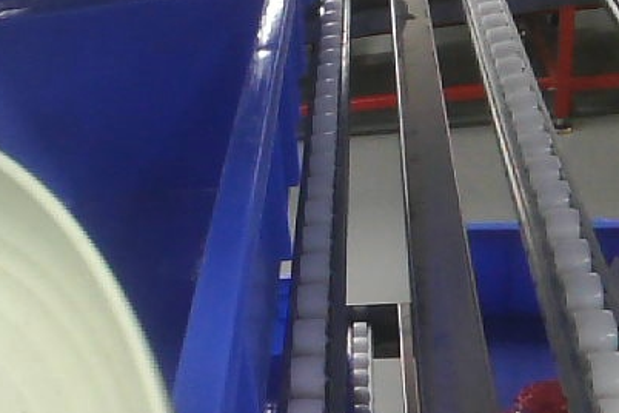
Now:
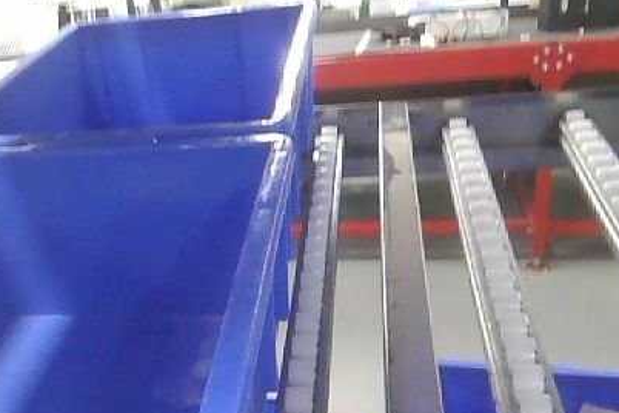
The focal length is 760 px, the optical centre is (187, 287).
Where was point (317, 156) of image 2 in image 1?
[323, 11]
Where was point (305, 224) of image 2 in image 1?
[313, 85]
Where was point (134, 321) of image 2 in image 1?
[136, 200]
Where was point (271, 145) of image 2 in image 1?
out of view
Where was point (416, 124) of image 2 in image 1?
out of view
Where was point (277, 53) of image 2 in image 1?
out of view
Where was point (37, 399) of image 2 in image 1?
hidden
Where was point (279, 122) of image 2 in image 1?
out of view
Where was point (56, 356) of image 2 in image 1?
hidden
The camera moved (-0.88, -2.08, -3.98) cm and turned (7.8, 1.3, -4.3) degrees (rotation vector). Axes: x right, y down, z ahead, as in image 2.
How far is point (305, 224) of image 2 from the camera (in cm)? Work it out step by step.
In image 1: (313, 85)
Lens distortion: small
With the camera's turn undone = (313, 85) rotated by (-7.8, -1.3, 4.3) degrees = (303, 202)
Parallax in y = 202 - 224 = -22 px
Pixels from centre = 202 - 287 = -85 px
Depth = (focal length × move down - pixels from centre × move ahead) / parallax = (760 × (-2.08) - (-85) × (-3.98)) / (-22) = (-1580.8 - 338.3) / (-22) = -1919.1 / (-22) = 87.2 cm
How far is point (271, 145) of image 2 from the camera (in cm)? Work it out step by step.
In image 1: out of view, so can't triangulate
Depth by eye ≈ 61.2 cm
